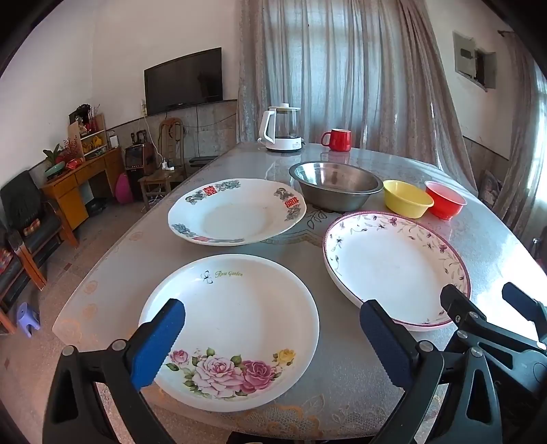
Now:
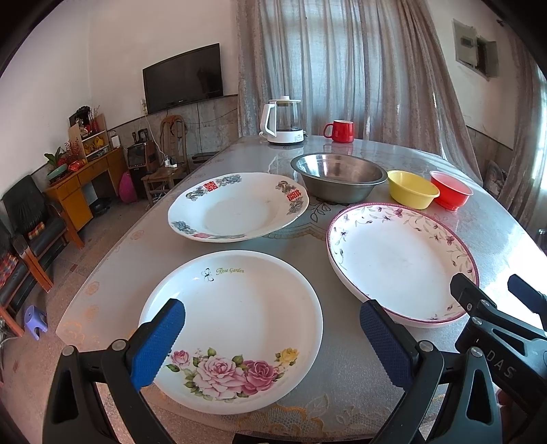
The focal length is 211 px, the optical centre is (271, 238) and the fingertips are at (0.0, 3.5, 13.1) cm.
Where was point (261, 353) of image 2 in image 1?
[259, 353]
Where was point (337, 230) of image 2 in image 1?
[333, 237]
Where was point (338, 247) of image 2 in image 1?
[333, 253]
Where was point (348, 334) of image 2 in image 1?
[343, 337]
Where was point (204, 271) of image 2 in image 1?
[204, 273]
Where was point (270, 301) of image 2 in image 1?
[267, 304]
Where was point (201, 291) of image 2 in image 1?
[201, 292]
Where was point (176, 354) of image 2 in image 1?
[175, 353]
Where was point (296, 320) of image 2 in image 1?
[293, 322]
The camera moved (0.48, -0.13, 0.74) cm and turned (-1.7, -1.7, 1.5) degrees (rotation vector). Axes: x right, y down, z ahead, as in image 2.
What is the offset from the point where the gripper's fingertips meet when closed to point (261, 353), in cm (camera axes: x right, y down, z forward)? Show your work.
Match in image 1: (259, 353)
Lens distortion: too large to triangulate
Estimated depth ≈ 14.8 cm
Right of the camera ≈ -0.8 cm
Down from the camera ≈ 9.0 cm
From the fingertips = (right, down, depth) - fingertips = (-0.8, 9.0, 14.8) - (0.0, 3.5, 13.1) = (-0.8, 5.5, 1.7) cm
Between the fingers? no
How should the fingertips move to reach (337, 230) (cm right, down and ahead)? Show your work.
Match in image 1: (333, 237)
Lens distortion: small
Corrected for the turn = (333, 237) rotated by (1.7, 1.7, -1.5) degrees = (340, 229)
Shift in x = 340 - 337 = 3 px, too small to triangulate
Estimated depth ≈ 25.0 cm
Right of the camera ≈ 8.1 cm
Down from the camera ≈ -1.1 cm
From the fingertips = (right, down, depth) - fingertips = (8.1, -1.1, 25.0) - (0.0, 3.5, 13.1) = (8.1, -4.6, 11.9) cm
Between the fingers? no
